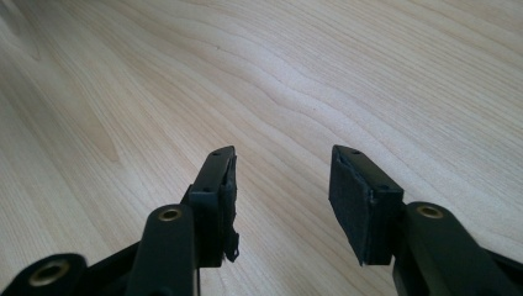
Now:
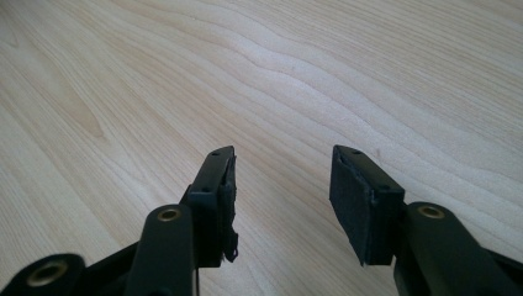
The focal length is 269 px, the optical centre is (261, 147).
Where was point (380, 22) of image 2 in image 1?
[404, 70]
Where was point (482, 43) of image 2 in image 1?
[508, 102]
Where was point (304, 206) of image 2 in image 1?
[317, 255]
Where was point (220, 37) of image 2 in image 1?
[241, 70]
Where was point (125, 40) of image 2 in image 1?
[146, 63]
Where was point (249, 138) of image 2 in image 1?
[266, 178]
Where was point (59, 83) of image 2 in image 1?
[78, 101]
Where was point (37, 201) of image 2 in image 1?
[49, 222]
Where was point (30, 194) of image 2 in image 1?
[42, 214]
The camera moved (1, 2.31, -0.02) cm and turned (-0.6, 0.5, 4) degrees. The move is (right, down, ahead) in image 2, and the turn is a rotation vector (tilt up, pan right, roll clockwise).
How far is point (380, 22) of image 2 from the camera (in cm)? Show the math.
Match in image 1: (404, 70)
Lens distortion: small
Without the rotation = (404, 70) rotated by (0.6, -0.5, -4) degrees = (396, 58)
Parallax in y = 58 - 22 = 36 px
Pixels from centre = 58 - 147 = -89 px
Depth = (focal length × move down - pixels from centre × move ahead) / parallax = (269 × 2.31 - (-89) × (-0.02)) / 36 = (621.39 - 1.78) / 36 = 619.61 / 36 = 17.2 cm
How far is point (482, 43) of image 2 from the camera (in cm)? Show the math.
Match in image 1: (508, 102)
Lens distortion: small
Without the rotation = (508, 102) rotated by (0.6, -0.5, -4) degrees = (500, 83)
Parallax in y = 83 - 43 = 40 px
Pixels from centre = 83 - 147 = -64 px
Depth = (focal length × move down - pixels from centre × move ahead) / parallax = (269 × 2.31 - (-64) × (-0.02)) / 40 = (621.39 - 1.28) / 40 = 620.11 / 40 = 15.5 cm
